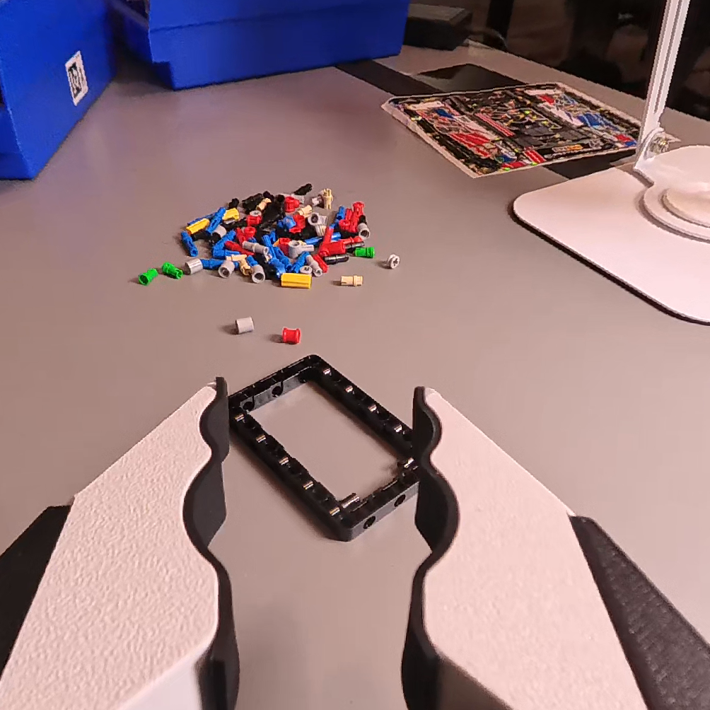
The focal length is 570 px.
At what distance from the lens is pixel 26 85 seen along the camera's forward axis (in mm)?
415

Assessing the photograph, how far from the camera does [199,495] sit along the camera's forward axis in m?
0.094

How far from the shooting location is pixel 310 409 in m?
0.259

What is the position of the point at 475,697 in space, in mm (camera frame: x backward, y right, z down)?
(-62, 14, 41)

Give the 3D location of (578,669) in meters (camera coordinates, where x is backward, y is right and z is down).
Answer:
(-0.065, 0.027, 0.038)

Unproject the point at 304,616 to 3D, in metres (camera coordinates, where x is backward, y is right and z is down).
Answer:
(-0.181, -0.017, 0.089)

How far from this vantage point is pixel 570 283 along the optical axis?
34.9cm

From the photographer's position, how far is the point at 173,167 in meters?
0.457

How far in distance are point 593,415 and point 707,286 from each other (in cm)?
13.9

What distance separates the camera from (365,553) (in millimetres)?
201

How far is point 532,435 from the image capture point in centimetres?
25.1

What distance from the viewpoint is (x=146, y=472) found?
9.7 cm

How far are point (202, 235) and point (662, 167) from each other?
342mm

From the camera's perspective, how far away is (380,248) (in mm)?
374
